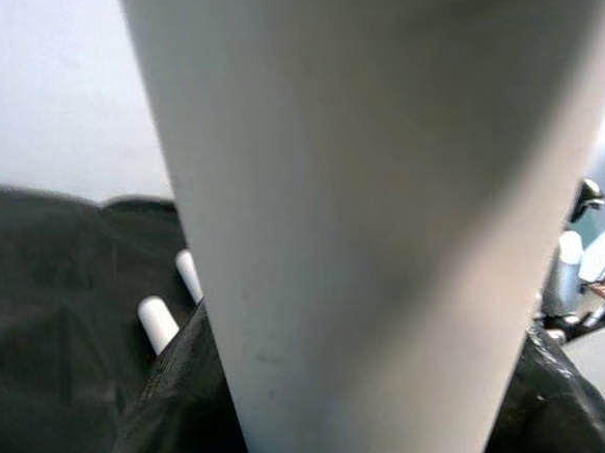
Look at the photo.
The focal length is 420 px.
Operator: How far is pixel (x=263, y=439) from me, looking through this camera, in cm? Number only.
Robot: 6.1
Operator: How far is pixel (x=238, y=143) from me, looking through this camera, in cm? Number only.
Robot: 5.7
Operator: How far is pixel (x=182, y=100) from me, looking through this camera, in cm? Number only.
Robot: 6.0
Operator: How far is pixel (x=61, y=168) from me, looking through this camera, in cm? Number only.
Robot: 53.4
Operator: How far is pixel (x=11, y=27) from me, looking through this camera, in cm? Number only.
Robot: 42.3
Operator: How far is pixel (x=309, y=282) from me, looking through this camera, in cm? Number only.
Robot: 5.7
